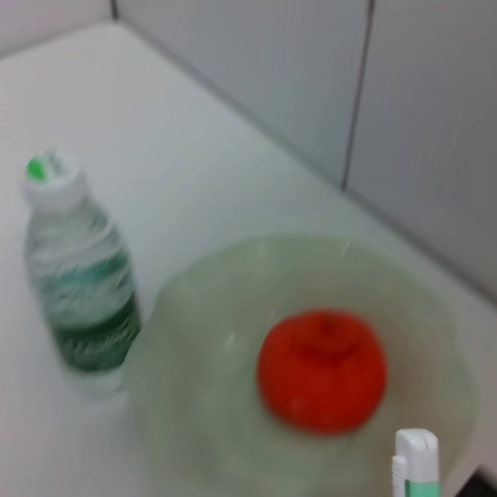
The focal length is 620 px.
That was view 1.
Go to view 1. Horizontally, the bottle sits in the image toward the left.
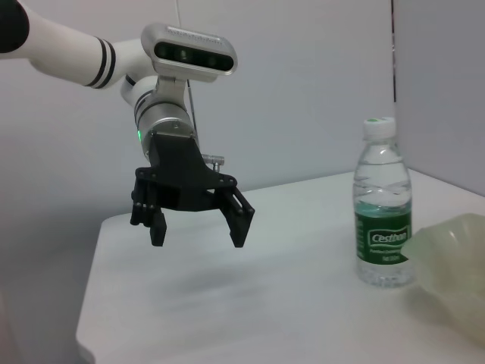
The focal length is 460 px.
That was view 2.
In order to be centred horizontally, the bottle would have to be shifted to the left.
